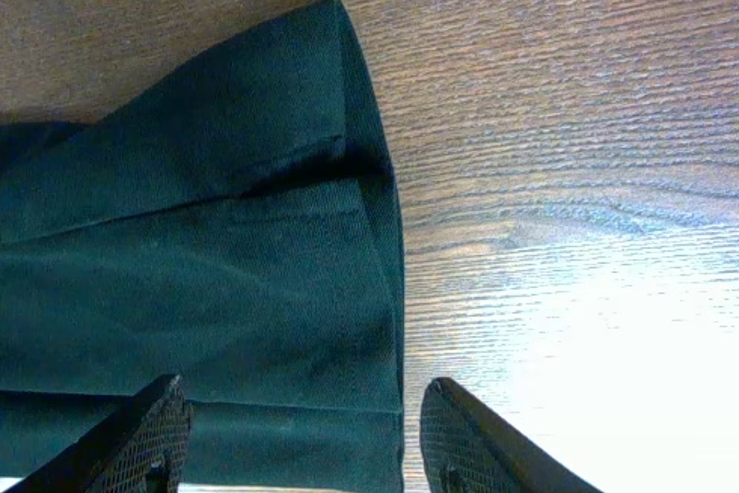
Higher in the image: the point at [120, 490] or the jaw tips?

The jaw tips are higher in the image.

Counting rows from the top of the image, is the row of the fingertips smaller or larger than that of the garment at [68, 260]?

The row number is larger for the fingertips.

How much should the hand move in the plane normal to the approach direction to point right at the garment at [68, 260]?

Go 3.9 inches to the left and 1.1 inches down.

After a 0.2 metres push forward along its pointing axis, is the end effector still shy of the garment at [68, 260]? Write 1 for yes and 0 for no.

0

